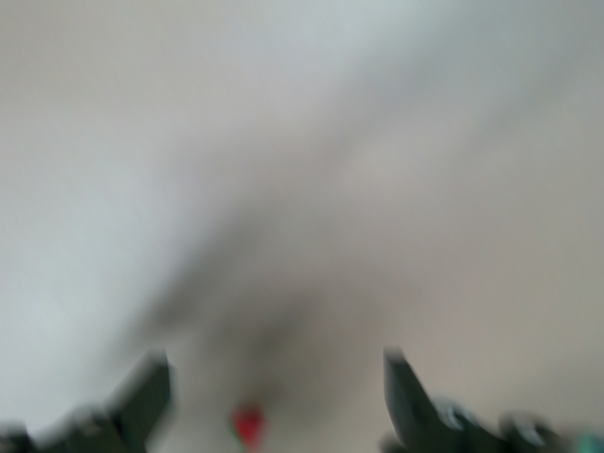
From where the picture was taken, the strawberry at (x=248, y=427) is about 37 centimetres away.
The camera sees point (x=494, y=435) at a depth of 10 centimetres.
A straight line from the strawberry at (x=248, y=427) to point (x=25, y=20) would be 39 centimetres long.
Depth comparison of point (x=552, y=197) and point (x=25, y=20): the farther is point (x=552, y=197).
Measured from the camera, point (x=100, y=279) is 32 centimetres away.
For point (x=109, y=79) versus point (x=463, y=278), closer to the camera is point (x=109, y=79).
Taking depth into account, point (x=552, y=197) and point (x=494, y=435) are 27 centimetres apart.
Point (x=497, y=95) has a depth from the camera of 27 centimetres.
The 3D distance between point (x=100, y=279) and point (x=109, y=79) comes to 17 centimetres.
